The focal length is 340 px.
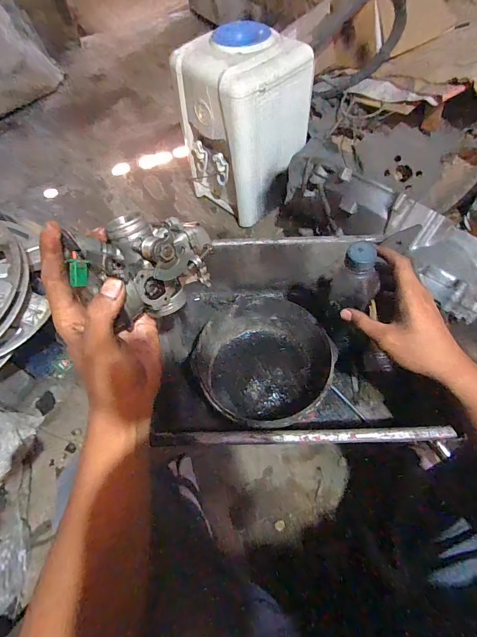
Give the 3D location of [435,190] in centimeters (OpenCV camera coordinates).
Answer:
(62.9, -41.0, 105.9)

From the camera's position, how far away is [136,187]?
1336mm

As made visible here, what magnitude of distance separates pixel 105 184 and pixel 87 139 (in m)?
0.400

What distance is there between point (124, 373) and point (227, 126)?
853mm

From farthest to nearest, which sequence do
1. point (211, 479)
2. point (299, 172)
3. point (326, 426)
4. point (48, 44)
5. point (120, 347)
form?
point (48, 44), point (299, 172), point (211, 479), point (326, 426), point (120, 347)

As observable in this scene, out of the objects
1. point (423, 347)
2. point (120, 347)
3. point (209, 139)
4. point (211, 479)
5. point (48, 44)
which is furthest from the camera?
point (48, 44)

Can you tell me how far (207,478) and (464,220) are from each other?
1.071 metres

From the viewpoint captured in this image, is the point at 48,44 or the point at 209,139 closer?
the point at 209,139

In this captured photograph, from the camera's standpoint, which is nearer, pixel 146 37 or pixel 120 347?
pixel 120 347

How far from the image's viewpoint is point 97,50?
194.2cm

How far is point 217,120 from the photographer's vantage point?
0.915m

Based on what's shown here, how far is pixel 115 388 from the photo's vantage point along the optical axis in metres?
0.268

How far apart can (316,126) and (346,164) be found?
15.7 centimetres

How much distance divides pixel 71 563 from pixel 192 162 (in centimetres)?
113.2

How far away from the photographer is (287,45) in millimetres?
868

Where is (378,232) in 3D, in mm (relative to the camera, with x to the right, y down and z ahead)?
(294, -181, 700)

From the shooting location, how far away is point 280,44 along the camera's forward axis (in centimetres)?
86.3

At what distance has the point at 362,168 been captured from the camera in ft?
3.454

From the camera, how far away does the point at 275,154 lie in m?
1.068

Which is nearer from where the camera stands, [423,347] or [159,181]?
[423,347]

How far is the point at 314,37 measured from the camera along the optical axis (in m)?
1.058

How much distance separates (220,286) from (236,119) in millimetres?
533

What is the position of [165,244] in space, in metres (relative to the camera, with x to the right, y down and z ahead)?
(-0.055, -0.056, 0.254)
